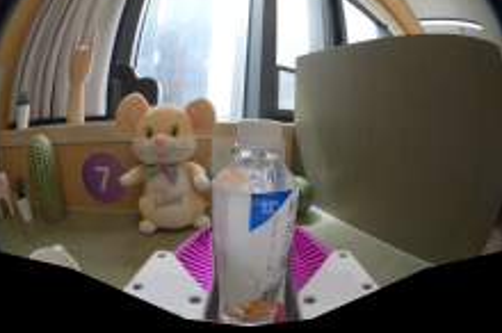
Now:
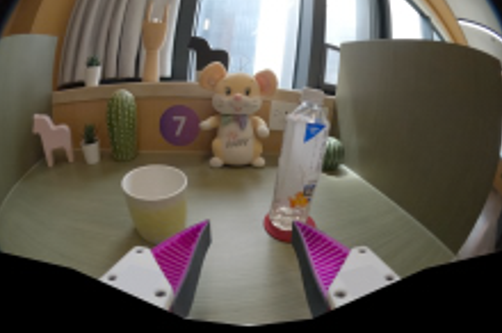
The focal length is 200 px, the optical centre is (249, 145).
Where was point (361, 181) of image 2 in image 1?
[341, 224]
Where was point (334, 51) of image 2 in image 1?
[287, 73]
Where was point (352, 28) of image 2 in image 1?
[305, 47]
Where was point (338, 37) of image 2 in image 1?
[292, 56]
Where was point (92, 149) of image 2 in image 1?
[24, 204]
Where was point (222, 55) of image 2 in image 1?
[151, 85]
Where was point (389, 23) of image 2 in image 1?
[344, 38]
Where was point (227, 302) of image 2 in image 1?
out of view
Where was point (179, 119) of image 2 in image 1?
[102, 170]
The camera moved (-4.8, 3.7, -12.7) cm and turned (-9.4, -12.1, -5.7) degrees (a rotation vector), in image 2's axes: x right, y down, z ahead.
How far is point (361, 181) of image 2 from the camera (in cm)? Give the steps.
Match in image 1: (341, 224)
Lens distortion: too large to triangulate
Depth: about 48.4 cm
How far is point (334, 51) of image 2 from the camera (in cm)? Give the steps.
Match in image 1: (287, 73)
Lens distortion: too large to triangulate
Depth: about 112.3 cm
